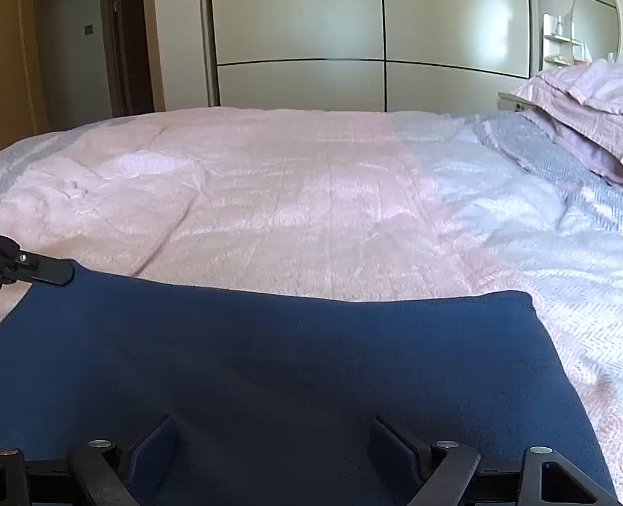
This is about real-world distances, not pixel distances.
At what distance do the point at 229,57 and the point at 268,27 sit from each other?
0.25 metres

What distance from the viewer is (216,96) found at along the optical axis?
2100 mm

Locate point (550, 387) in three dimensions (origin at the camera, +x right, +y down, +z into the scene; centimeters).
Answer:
(9.9, 5.0, 14.9)

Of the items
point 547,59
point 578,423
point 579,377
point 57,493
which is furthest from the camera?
point 547,59

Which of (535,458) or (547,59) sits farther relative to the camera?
(547,59)

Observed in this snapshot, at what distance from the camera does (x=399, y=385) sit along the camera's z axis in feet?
0.54

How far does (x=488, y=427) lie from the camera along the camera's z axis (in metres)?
0.14

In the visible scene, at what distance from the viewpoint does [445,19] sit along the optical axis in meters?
1.90

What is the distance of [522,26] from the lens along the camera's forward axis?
6.154ft

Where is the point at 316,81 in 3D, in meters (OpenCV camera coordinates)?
(0.037, -0.882, 2.067)

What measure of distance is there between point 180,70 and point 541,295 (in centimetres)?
213.8

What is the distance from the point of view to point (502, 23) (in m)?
1.88

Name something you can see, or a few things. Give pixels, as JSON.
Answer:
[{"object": "bed", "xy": [304, 183]}]

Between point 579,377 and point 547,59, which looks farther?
point 547,59

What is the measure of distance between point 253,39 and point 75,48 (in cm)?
145.6

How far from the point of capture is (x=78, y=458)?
75mm

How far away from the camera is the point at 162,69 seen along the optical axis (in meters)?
2.00

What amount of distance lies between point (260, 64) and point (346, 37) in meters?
0.45
